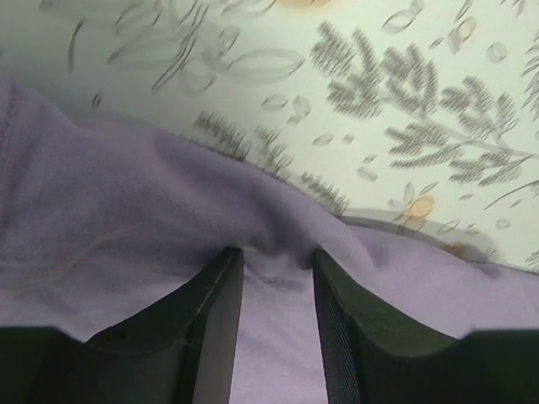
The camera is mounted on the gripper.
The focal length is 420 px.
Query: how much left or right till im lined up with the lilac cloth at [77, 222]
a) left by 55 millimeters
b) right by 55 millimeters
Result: a) left by 55 millimeters
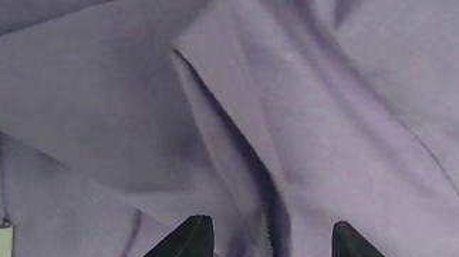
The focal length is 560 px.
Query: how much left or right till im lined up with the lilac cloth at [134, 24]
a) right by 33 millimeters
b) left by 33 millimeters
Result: b) left by 33 millimeters
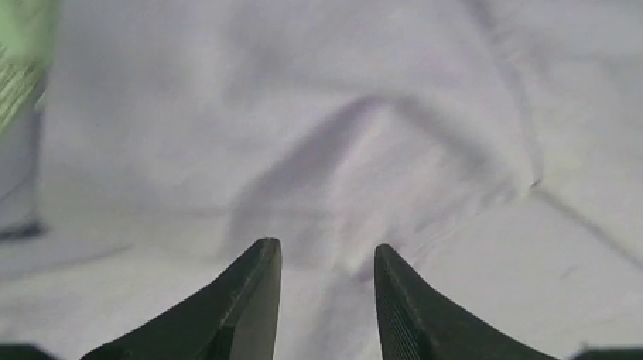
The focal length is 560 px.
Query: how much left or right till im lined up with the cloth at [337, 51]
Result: Right by 4 millimeters.
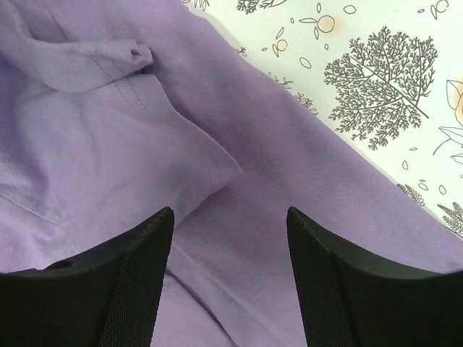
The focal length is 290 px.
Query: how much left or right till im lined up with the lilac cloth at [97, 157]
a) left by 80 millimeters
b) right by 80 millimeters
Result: a) left by 80 millimeters
